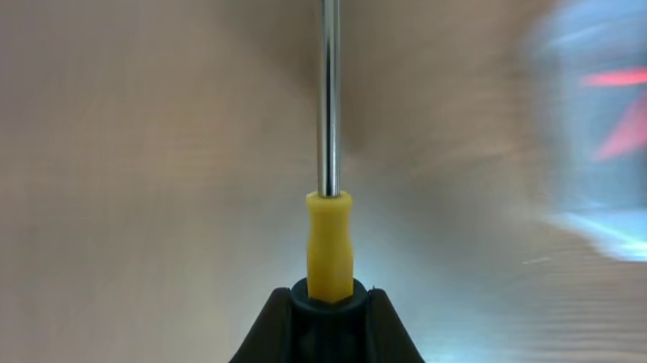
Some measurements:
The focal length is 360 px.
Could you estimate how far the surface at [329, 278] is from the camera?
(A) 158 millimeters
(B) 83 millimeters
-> B
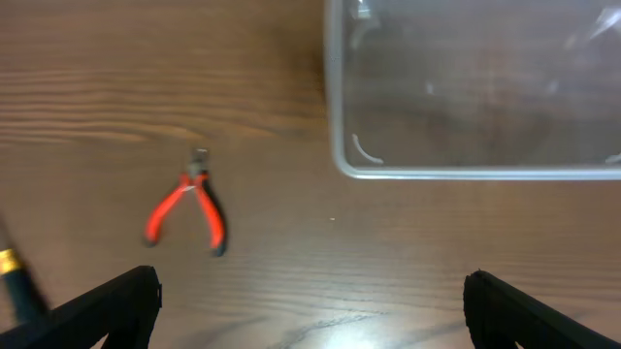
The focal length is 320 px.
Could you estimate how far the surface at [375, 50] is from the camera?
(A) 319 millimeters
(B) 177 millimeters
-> A
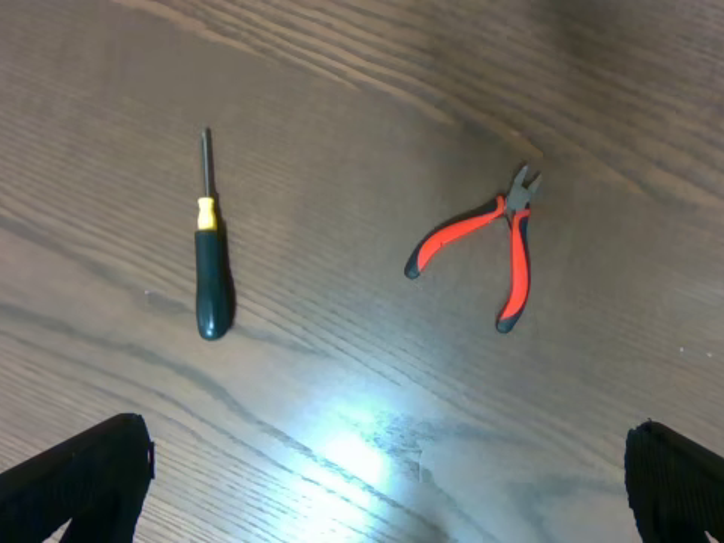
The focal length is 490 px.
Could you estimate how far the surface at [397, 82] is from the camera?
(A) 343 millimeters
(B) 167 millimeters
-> A
